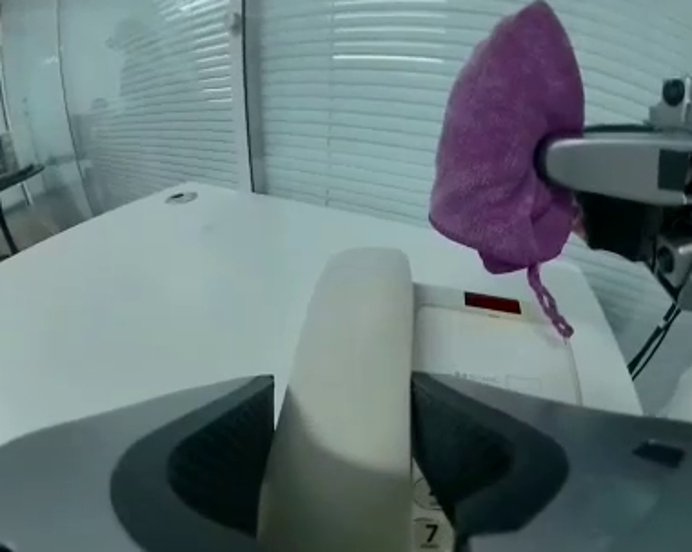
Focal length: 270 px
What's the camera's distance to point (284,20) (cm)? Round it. 34 cm
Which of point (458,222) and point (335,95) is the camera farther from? Point (335,95)
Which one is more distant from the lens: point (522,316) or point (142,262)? Point (142,262)
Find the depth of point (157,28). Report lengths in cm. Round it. 40 cm
